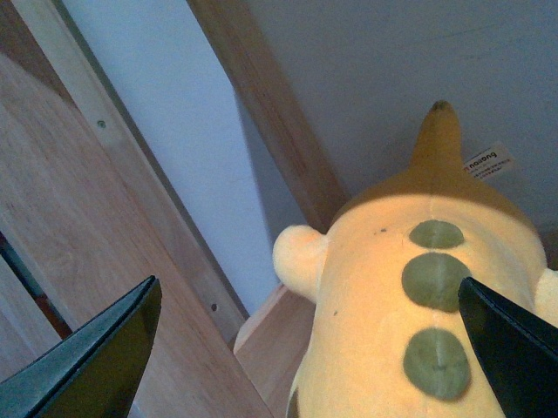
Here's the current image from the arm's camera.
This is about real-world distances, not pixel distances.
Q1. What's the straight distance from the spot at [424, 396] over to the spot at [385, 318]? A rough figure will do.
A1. ~1 in.

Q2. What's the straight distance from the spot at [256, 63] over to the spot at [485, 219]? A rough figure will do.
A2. ~10 in.

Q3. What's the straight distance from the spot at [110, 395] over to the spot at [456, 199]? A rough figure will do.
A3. ~6 in.

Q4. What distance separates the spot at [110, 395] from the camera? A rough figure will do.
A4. ~3 in.

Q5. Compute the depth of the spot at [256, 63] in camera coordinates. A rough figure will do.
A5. ~13 in.

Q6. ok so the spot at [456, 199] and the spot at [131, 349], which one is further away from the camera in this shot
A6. The spot at [456, 199].

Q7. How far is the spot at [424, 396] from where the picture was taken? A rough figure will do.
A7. ~3 in.

